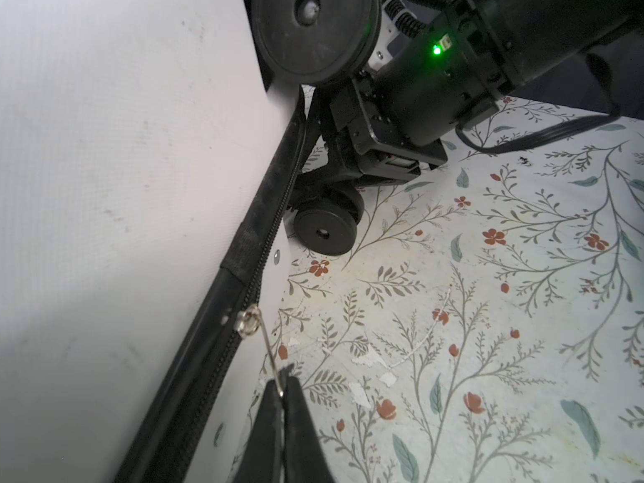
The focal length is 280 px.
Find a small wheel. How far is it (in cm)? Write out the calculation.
Pixel: (323, 221)
Edge pixels: (297, 213), (354, 242)
Apparent span = √((354 - 297)² + (242 - 213)²) = 64 px
True span ≈ 5.6 cm
Depth = focal length · true span / apparent span = 280 · 5.6 / 64 = 24.5 cm
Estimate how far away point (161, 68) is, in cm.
7.9
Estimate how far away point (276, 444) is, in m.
0.066
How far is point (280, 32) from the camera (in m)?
0.134
